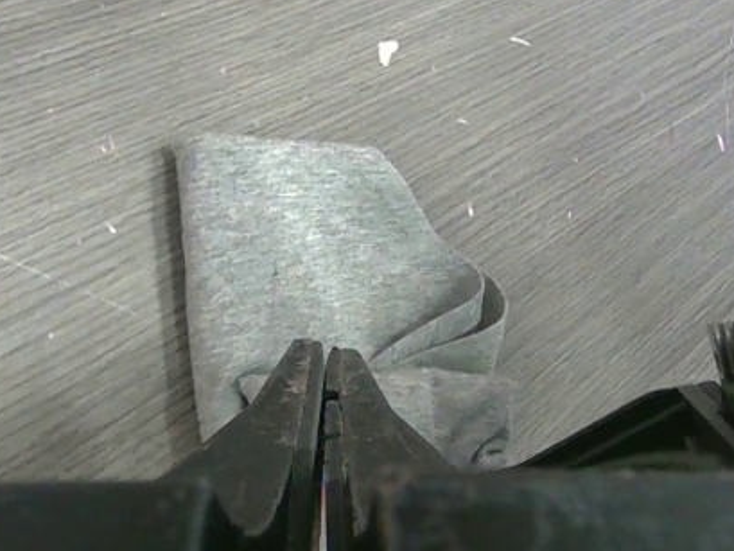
From the viewpoint of this photo, pixel x=727, y=162 is 0.365m away.
The distance from the camera to pixel x=489, y=243 is 0.280m.
The depth of pixel x=110, y=471 is 0.199m.
